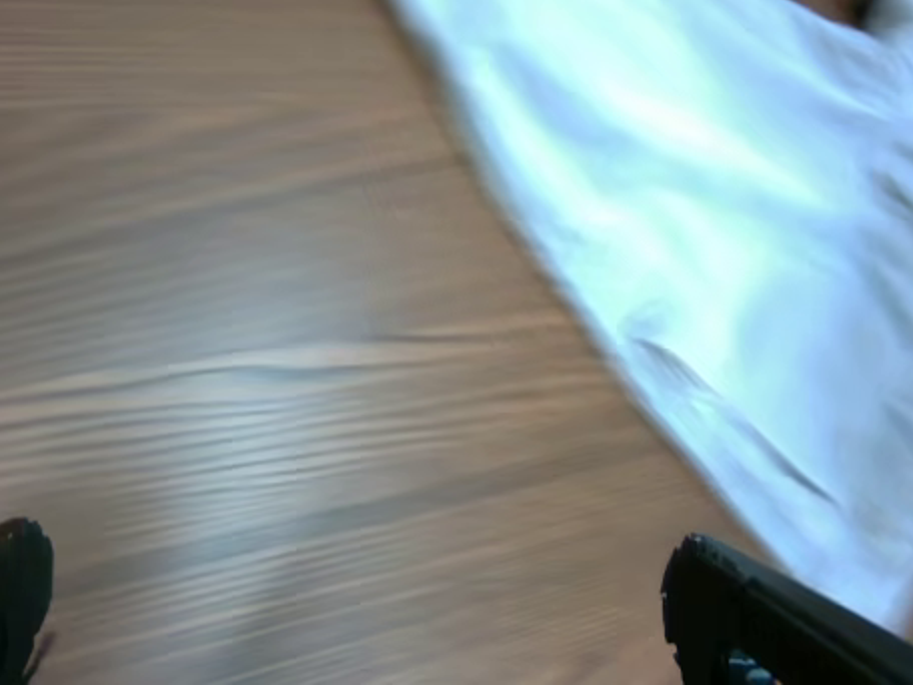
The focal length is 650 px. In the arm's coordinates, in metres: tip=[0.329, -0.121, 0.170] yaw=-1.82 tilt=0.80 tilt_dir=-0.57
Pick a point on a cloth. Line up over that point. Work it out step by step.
Cloth: at (735, 151)
Going straight down, the gripper lands at: (215, 530)
Offset right in the picture ≈ 0.307 m
Offset up in the picture ≈ 0.233 m
Picture right, in the arm's axes = (cos(yaw), sin(yaw)) = (cos(-1.82), sin(-1.82)) = (-0.247, -0.969)
Picture up, in the arm's axes = (-sin(yaw), cos(yaw)) = (0.969, -0.247)
Move = offset right × picture right + offset up × picture up = 0.307 × (-0.247, -0.969) + 0.233 × (0.969, -0.247) = (0.150, -0.355) m
Target = tip + move = (0.329, -0.121) + (0.150, -0.355) = (0.479, -0.476) m
Length of the move = √(0.150² + (-0.355)²) = 0.385 m
Already lined up (within 0.02 m)? 0.385 ≥ 0.02, so no
